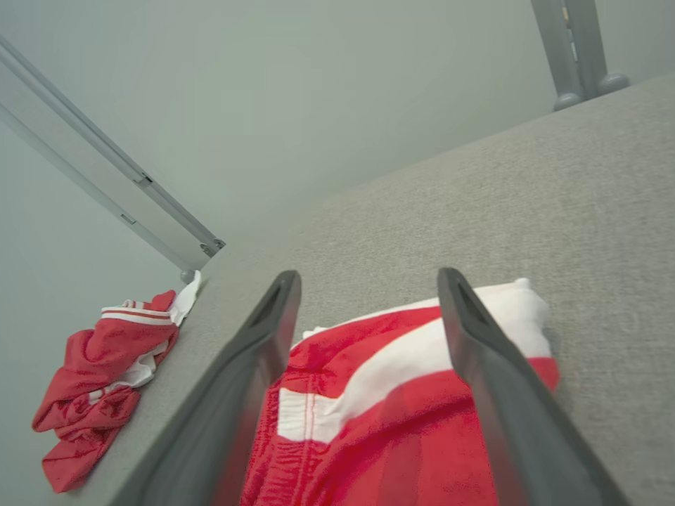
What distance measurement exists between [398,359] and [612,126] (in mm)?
230

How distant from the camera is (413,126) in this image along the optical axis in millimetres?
649

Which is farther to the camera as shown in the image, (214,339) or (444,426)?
(214,339)

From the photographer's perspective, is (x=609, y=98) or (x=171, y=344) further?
(x=171, y=344)

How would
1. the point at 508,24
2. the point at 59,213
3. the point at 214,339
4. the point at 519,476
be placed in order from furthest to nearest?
the point at 59,213, the point at 508,24, the point at 214,339, the point at 519,476

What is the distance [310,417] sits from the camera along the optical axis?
0.556 feet

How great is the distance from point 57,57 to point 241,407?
1053 millimetres

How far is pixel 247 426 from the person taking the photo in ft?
0.233

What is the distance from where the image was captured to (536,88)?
53.4 centimetres

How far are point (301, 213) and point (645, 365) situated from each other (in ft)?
1.279

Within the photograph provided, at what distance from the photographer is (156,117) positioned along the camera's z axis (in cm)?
83.0

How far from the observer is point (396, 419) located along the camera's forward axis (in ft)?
0.452

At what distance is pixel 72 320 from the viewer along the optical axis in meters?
0.817

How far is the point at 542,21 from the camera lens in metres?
0.471

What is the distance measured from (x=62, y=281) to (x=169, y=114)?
0.458m

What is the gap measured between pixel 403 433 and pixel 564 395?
6.8cm

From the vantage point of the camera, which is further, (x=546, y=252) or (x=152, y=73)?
(x=152, y=73)

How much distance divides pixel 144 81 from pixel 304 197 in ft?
1.400

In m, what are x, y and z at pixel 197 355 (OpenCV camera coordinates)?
(-0.139, 0.103, 0.353)

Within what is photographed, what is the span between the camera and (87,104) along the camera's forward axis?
86.0cm

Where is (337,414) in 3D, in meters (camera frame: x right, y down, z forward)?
(0.000, 0.076, 0.162)

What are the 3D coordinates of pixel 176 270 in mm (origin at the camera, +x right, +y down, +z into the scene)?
(-463, 53, 1027)

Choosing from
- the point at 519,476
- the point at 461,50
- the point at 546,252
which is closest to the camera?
the point at 519,476
